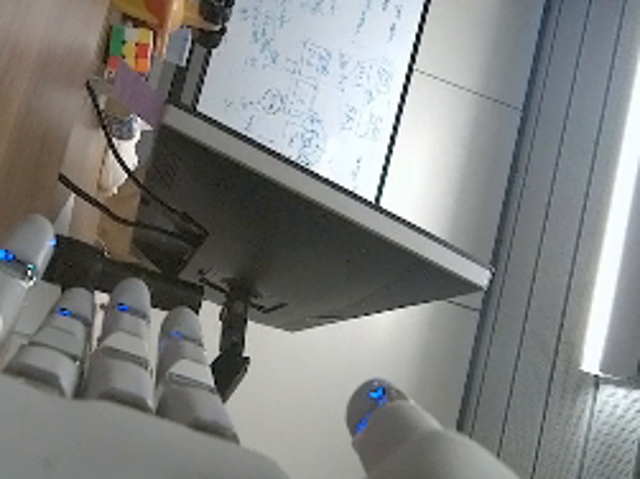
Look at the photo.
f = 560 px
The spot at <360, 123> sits 2.28 meters from the camera.
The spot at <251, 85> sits 2.14 meters from the camera.
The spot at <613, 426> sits 1.86 meters from the camera.
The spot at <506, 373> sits 2.35 meters from the camera.
